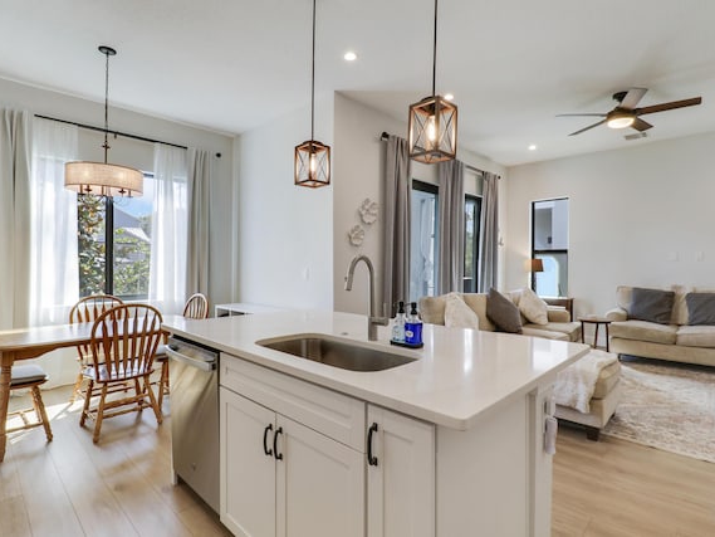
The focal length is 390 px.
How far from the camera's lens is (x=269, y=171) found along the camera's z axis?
469 cm

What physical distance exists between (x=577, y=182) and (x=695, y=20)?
3.68 meters

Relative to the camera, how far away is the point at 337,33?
2.86 meters

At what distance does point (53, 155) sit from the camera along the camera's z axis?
3740 millimetres

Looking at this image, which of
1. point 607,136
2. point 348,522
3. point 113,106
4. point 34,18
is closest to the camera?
point 348,522

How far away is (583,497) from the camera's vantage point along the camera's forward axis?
2111mm

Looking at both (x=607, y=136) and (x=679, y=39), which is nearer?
(x=679, y=39)

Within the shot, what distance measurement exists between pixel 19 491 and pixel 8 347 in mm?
814

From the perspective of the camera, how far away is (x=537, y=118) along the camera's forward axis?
15.2 feet

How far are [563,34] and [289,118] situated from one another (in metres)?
2.77

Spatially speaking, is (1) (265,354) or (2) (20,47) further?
(2) (20,47)

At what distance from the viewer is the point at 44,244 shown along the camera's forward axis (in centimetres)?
369

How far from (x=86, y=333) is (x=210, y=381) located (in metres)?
1.63

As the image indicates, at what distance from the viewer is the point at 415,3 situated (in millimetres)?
2538

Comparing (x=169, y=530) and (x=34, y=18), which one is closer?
(x=169, y=530)

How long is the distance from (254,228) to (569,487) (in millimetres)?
4139

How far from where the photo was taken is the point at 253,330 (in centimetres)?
200

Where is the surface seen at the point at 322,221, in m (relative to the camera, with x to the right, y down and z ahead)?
(-0.37, -0.48, 4.01)

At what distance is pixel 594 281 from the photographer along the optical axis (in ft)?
20.0

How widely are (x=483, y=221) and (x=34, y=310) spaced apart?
5868mm

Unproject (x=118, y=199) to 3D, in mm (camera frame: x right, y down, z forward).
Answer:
(-2693, -779, 4320)

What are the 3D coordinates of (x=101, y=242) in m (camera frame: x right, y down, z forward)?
(-2.81, -0.29, 4.19)

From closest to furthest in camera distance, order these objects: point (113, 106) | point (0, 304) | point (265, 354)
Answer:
point (265, 354) → point (0, 304) → point (113, 106)
